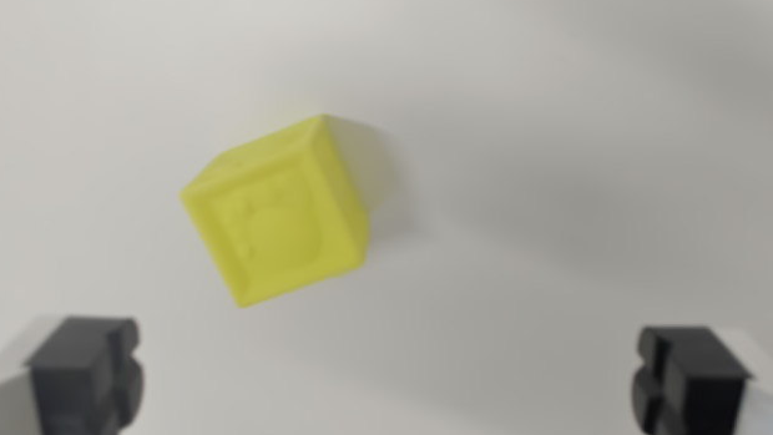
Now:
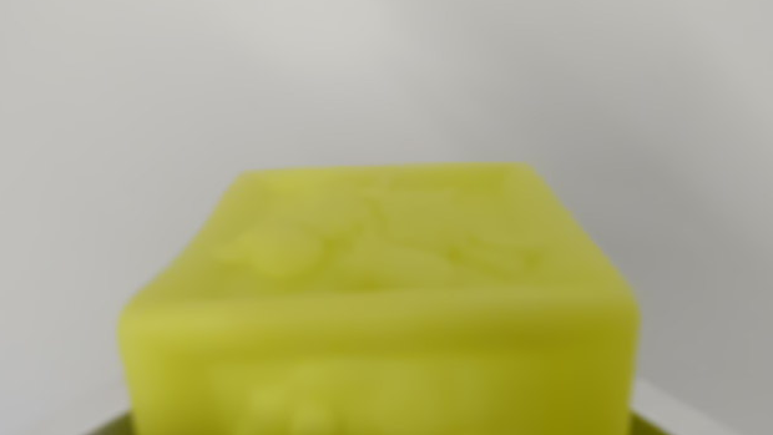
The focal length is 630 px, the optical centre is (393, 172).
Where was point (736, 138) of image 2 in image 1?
[683, 79]
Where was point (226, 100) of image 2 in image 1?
[128, 238]
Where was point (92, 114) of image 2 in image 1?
[8, 298]
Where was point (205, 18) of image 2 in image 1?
[71, 166]
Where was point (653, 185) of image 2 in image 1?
[611, 161]
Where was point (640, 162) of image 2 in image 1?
[585, 144]
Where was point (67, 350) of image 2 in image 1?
out of view
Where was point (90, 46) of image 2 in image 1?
out of view
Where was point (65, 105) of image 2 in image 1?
out of view
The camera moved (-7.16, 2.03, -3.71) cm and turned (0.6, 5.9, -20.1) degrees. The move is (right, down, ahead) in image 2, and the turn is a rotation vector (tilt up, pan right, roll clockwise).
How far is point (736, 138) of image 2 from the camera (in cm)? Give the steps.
In image 1: (683, 79)
Lens distortion: small
Without the rotation = (683, 79) rotated by (-0.6, -5.9, 20.1) degrees = (621, 179)
Shift in x = 621 − 736 = -115 px
Pixels from centre = 621 − 393 = 228 px
Depth = (focal length × move right − pixels from centre × move ahead) ÷ shift = (630 × (-7.16) − 228 × (-3.71)) ÷ (-115) = (-4510.8 − (-845.88)) ÷ (-115) = -3664.92 ÷ (-115) = 31.9 cm
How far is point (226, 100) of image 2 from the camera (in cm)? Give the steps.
In image 1: (128, 238)
Lens distortion: small
Without the rotation = (128, 238) rotated by (-0.6, -5.9, 20.1) degrees = (41, 136)
Shift in x = 41 − 226 = -185 px
Pixels from centre = 41 − 393 = -352 px
Depth = (focal length × move right − pixels from centre × move ahead) ÷ shift = (630 × (-7.16) − (-352) × (-3.71)) ÷ (-185) = (-4510.8 − 1305.92) ÷ (-185) = -5816.72 ÷ (-185) = 31.4 cm
